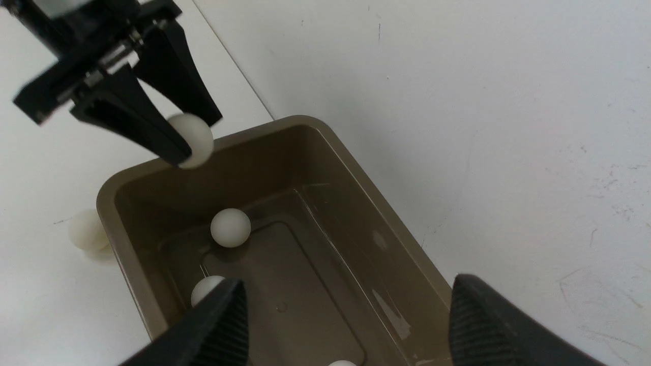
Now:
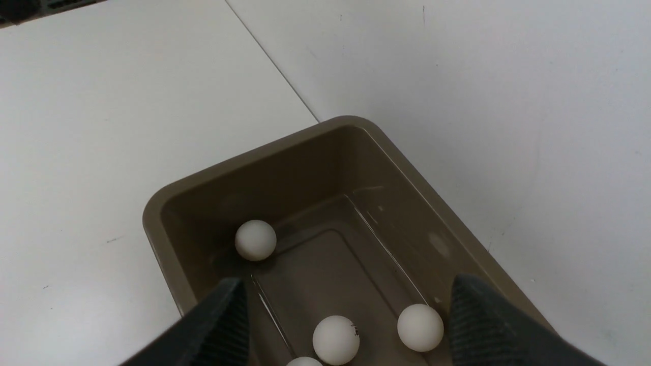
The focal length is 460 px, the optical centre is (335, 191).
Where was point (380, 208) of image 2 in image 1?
[328, 205]
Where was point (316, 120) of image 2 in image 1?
[271, 116]
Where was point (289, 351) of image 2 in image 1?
hidden
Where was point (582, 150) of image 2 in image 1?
[506, 166]
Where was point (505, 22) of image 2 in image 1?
[450, 48]
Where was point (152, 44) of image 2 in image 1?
hidden
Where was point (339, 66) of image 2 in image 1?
[297, 68]
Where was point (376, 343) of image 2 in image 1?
[317, 330]
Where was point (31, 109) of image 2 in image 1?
out of view
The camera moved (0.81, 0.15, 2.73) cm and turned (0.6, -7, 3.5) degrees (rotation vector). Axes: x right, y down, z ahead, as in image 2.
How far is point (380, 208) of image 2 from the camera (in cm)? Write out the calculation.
Match in image 1: (328, 205)
Lens distortion: small
With the camera's turn undone = (328, 205) rotated by (-0.6, 7, -3.5) degrees = (385, 209)
Shift in x = 385 − 380 = 5 px, too small to triangulate
Estimated depth ≈ 47.2 cm
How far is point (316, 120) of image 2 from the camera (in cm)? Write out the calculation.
Match in image 1: (271, 116)
Lens distortion: small
With the camera's turn undone = (271, 116) rotated by (-0.6, 7, -3.5) degrees = (323, 124)
Shift in x = 323 − 316 = 7 px, too small to triangulate
Estimated depth ≈ 57.7 cm
